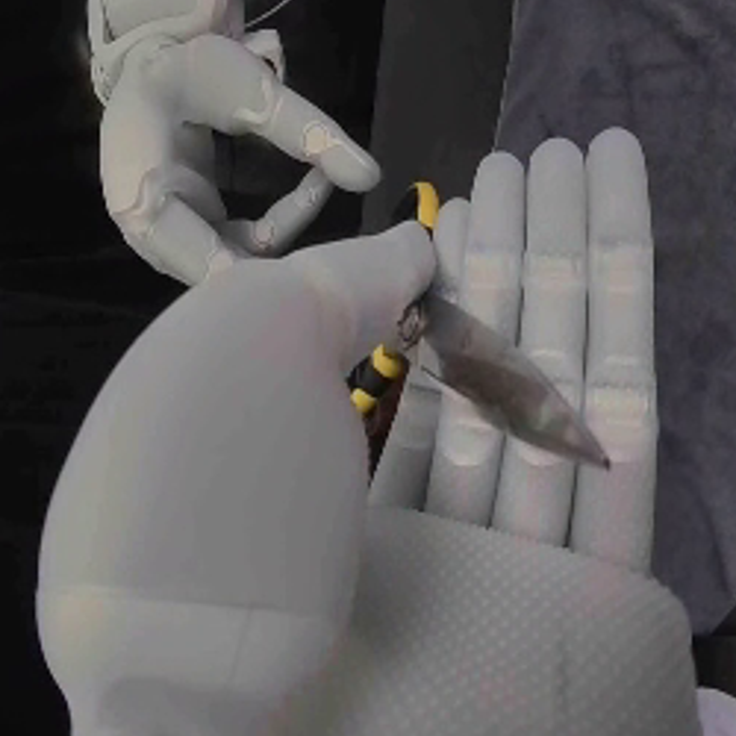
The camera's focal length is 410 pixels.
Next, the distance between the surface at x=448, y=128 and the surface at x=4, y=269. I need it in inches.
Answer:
Roughly 63.7 in in a straight line.
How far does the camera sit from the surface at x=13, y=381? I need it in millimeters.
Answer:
811 mm from the camera.
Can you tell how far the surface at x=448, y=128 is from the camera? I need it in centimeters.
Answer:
The surface at x=448, y=128 sits about 40.2 cm away.
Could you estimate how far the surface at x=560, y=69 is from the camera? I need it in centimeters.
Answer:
23.4 cm or so.
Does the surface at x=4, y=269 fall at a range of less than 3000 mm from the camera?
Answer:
Yes.
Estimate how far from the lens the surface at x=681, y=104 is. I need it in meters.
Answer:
About 0.154 m from the camera.
